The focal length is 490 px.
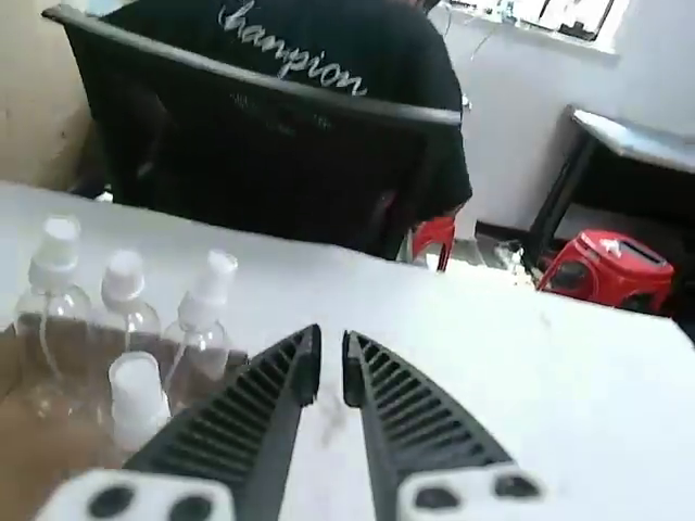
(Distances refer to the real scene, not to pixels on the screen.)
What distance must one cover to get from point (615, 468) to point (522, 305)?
0.211 metres

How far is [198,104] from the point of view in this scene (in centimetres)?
57.5

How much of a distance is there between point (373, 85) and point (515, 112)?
1.289 metres

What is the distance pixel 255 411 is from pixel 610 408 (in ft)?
1.548

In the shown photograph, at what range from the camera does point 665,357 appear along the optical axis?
56.6 centimetres

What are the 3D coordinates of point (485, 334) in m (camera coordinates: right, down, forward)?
(0.137, 0.078, 0.520)

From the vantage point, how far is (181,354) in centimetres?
31.3

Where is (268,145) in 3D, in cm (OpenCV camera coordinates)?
(-10.8, -14.1, 59.8)

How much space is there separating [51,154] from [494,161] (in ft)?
4.622

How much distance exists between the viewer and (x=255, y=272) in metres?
0.519

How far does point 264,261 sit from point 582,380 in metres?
0.354

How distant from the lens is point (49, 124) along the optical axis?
3.473 feet

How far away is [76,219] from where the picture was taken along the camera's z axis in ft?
1.717

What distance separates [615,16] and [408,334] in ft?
5.233

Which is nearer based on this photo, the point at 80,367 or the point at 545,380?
the point at 80,367

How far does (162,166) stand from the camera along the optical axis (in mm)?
667

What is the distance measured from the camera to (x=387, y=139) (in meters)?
0.554

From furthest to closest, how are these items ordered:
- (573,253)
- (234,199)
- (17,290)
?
(573,253)
(234,199)
(17,290)

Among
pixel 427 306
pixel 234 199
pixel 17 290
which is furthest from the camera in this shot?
pixel 234 199

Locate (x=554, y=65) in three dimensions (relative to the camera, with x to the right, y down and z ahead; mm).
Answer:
(668, -662, 1665)

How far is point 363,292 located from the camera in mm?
533

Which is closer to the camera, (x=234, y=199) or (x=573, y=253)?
(x=234, y=199)

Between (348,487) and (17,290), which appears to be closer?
(348,487)
